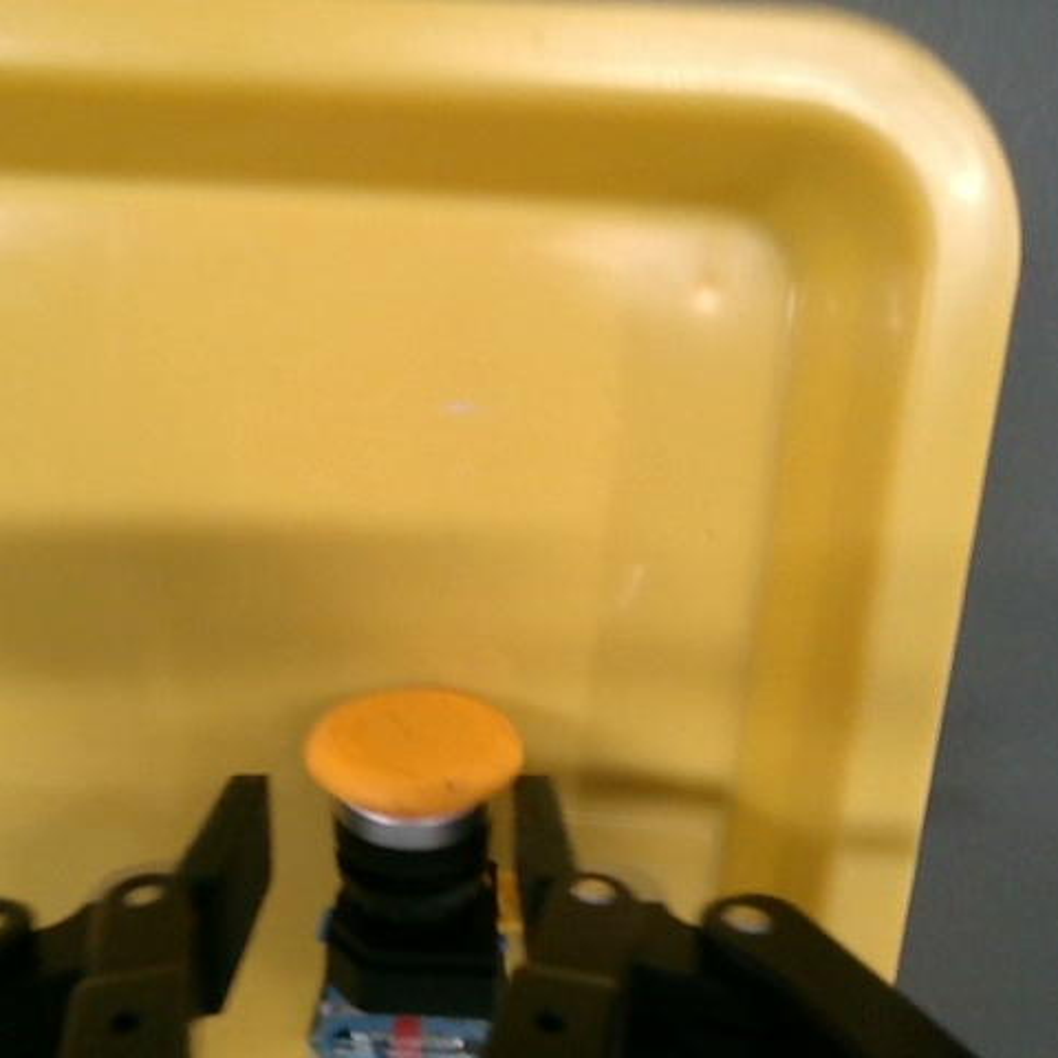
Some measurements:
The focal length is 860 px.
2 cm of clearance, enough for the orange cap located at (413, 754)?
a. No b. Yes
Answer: a. No
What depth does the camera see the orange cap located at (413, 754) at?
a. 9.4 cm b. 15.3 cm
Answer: b. 15.3 cm
